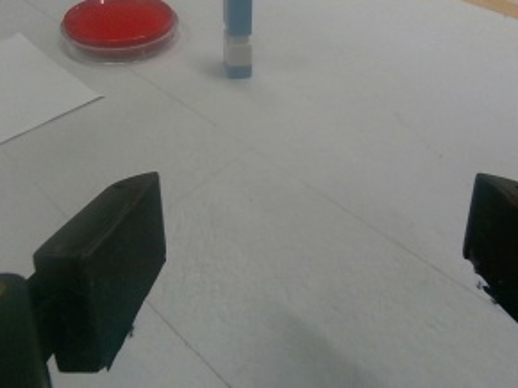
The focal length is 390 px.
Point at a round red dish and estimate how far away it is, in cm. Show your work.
Position in the image: (115, 25)
Edge pixels: (63, 25), (175, 25)
Apparent span = 175 - 63 = 112 px
Physical span ≈ 7.6 cm
Distance from the camera = focal length × physical span / apparent span = 390 × 7.6 / 112 = 26.5 cm
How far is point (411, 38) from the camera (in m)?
0.316
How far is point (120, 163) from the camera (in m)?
0.200
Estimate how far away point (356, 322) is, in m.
0.151
